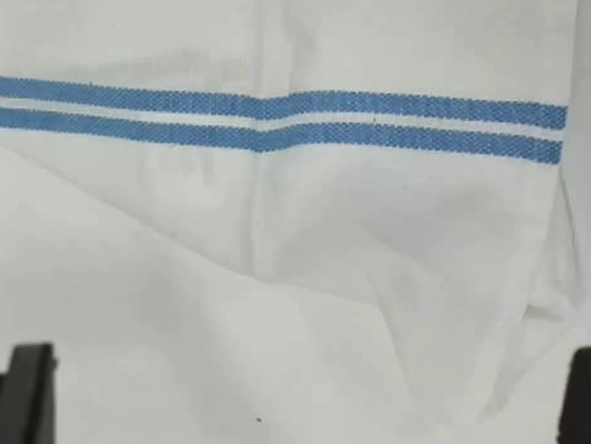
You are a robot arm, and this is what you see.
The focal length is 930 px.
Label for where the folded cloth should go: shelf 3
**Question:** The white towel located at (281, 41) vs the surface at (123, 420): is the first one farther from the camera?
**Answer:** no

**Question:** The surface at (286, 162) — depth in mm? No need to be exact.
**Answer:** 442 mm

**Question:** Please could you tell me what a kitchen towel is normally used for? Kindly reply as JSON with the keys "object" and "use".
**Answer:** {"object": "kitchen towel", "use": "drying dishes and hands or wiping surfaces"}

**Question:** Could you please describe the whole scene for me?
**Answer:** A white cloth with two blue stripes lies on a plain white surface, with some creases and folded edges. The dark tips of a gripper show at the lower left and lower right edges of the photo.

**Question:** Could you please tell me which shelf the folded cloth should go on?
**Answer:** Shelf 3

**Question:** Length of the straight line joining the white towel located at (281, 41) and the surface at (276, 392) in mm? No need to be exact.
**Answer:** 177 mm

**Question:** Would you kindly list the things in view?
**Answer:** A striped cloth, a pale surface beneath it, and two dark gripper tips are in view.

